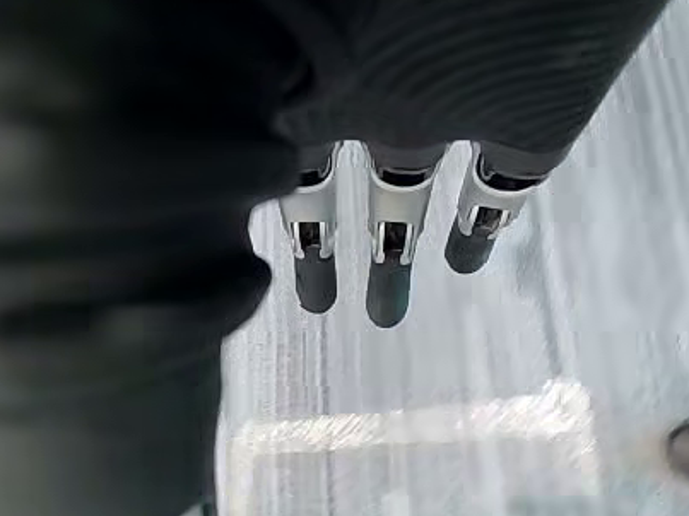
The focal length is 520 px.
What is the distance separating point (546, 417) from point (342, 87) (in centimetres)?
54.5

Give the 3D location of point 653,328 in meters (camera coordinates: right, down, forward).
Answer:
(0.323, 0.074, 0.530)

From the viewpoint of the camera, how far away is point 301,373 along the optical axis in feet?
2.158

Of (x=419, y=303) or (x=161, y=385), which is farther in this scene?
(x=419, y=303)

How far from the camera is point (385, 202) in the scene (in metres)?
0.141

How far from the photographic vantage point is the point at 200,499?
0.063 meters

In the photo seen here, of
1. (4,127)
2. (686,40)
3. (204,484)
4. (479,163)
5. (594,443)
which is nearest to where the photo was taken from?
(4,127)

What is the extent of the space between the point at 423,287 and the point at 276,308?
8.20 inches

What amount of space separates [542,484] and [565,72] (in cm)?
54.1

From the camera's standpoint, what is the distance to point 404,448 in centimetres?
57.3

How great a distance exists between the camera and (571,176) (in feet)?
2.026

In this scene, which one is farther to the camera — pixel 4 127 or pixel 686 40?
pixel 686 40

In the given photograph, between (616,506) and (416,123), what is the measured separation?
1.795 ft

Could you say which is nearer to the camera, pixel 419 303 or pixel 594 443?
pixel 594 443

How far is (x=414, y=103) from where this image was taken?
0.076 metres

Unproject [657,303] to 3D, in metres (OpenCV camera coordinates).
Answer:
(0.329, 0.048, 0.537)

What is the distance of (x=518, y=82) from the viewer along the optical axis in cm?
7.2

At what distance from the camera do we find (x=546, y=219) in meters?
0.609

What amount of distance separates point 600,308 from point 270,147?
0.577 meters

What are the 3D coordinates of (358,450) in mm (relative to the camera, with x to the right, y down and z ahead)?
(16, 231, 594)

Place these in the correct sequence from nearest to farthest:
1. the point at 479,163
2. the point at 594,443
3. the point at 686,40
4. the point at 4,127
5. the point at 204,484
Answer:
the point at 4,127, the point at 204,484, the point at 479,163, the point at 594,443, the point at 686,40

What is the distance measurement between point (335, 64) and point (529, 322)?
1.835 feet

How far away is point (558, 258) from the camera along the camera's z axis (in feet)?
1.932
